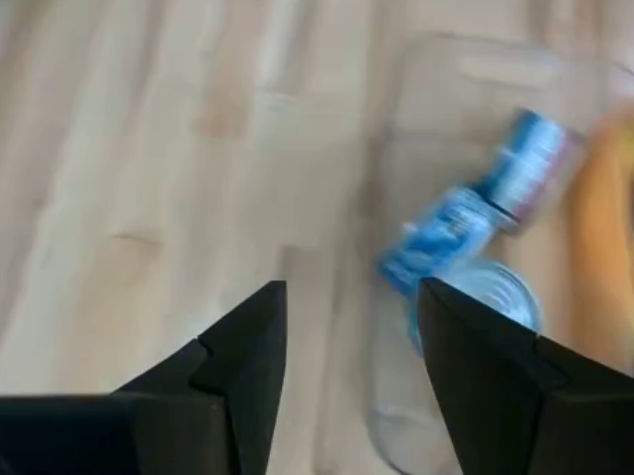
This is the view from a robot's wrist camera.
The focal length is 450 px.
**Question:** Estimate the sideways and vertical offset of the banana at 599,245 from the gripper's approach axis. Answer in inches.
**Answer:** In gripper coordinates, pointing the fingers straight at the banana at 599,245 calls for a shift of 7.7 inches to the right and 2.8 inches down.

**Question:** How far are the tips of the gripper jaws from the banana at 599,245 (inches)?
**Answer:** From the end effector fingertips to the banana at 599,245 it is 11.7 inches.

